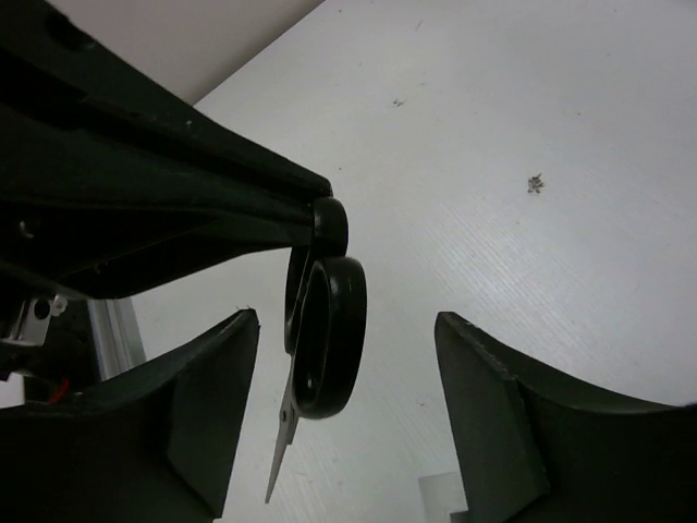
Give me the range from the camera to the surface at (494, 473). (Unit: mm) A rough figure will do.
The surface at (494, 473) lies at roughly 88 mm from the camera.

Let me know the depth of the surface at (232, 367). (Unit: mm) A rough figure will do.
Looking through the camera, the surface at (232, 367) is about 119 mm away.

Report the depth value at the surface at (684, 146). (Unit: mm) A rough figure will do.
Judging by eye, the surface at (684, 146) is 359 mm from the camera.

how far apart the surface at (684, 146) and the surface at (538, 375)
(Unit: mm) A rough figure will do.
As the crow flies, the surface at (684, 146) to the surface at (538, 375) is 388 mm.

Depth of the surface at (670, 63) from the viewer? (Unit: mm) A rough figure will do.
In camera coordinates, the surface at (670, 63) has a depth of 398 mm.

